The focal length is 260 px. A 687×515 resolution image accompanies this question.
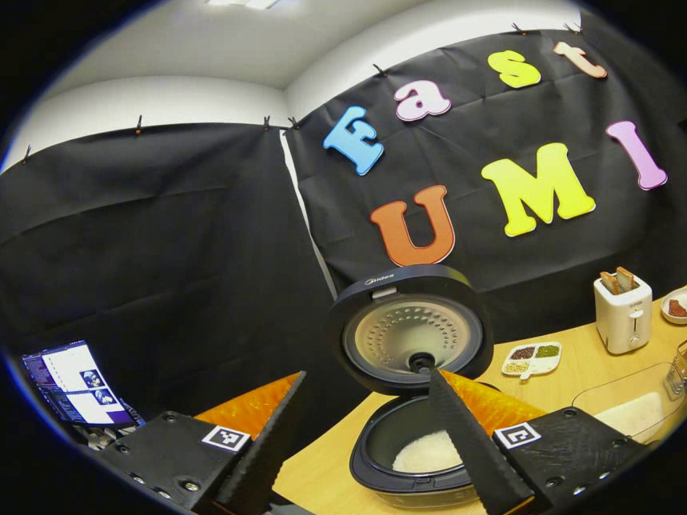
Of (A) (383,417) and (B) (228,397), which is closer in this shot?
(A) (383,417)

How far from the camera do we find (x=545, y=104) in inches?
20.08

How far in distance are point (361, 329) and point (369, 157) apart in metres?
0.863

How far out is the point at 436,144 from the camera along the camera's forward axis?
81.0 cm

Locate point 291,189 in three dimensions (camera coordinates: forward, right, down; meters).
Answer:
(1.151, -0.250, -0.364)

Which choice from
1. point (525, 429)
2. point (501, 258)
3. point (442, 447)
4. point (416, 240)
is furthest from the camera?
point (416, 240)

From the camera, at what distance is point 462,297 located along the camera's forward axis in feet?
0.827

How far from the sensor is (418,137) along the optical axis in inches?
33.16

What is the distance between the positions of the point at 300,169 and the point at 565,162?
1.112 metres

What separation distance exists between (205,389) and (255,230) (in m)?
0.717

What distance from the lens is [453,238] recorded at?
2.627 feet

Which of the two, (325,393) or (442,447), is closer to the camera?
(442,447)

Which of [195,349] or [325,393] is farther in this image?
[325,393]

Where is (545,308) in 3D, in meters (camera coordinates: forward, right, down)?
(0.592, 0.614, 0.177)

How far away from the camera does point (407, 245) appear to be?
2.971ft

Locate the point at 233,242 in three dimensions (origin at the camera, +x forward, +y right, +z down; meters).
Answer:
(0.909, -0.418, -0.065)

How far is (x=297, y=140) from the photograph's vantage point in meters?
1.186

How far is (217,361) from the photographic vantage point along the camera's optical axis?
760 mm

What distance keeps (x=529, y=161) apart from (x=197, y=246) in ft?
3.820

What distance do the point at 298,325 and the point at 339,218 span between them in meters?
0.534

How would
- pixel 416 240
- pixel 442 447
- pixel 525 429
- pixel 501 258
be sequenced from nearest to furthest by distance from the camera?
pixel 525 429 → pixel 442 447 → pixel 501 258 → pixel 416 240

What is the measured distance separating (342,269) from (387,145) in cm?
61.1

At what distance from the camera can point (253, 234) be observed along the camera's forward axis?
0.975 metres
